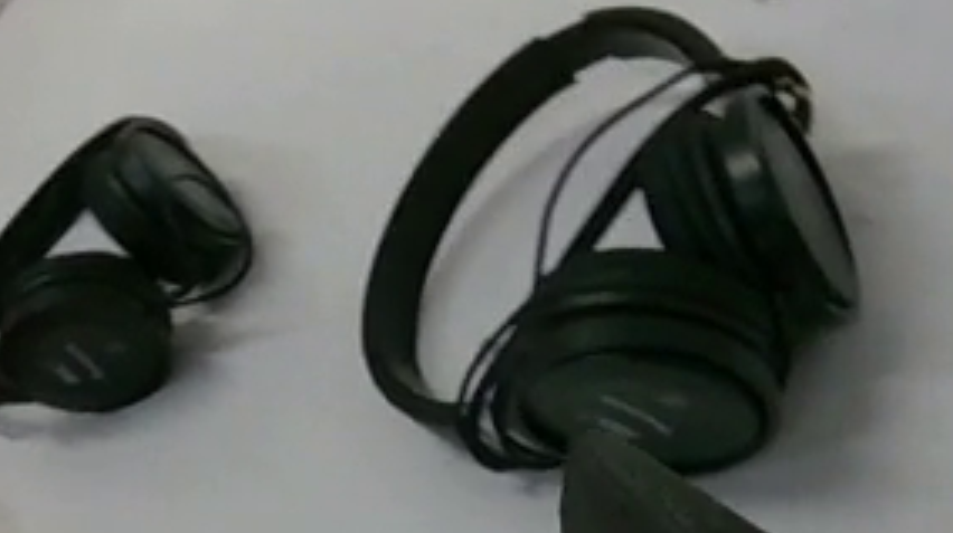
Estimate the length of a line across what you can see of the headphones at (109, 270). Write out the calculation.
True size ≈ 12.4 cm
Edge pixels: (12, 401), (197, 154)
Size in the image = √((197 − 12)² + (401 − 154)²) = 309 px
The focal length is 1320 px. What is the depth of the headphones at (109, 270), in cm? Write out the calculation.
Depth = focal length × true size ÷ size in the image = 1320 × 12.4 ÷ 309 = 53.0 cm
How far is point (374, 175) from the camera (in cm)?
52.4
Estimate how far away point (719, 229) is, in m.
0.322
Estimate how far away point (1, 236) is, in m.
0.633
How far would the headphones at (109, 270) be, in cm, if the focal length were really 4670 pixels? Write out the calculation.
Depth = focal length × true size ÷ size in the image = 4670 × 12.4 ÷ 309 = 187.4 cm
